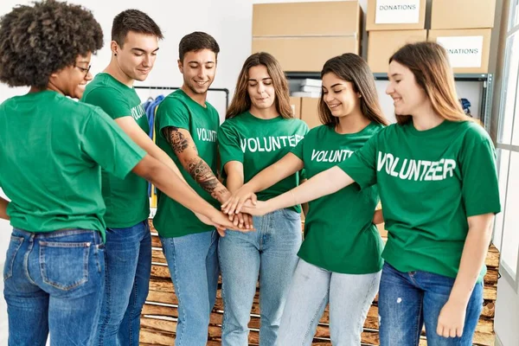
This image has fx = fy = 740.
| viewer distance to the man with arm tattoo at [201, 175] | 2.77 m |
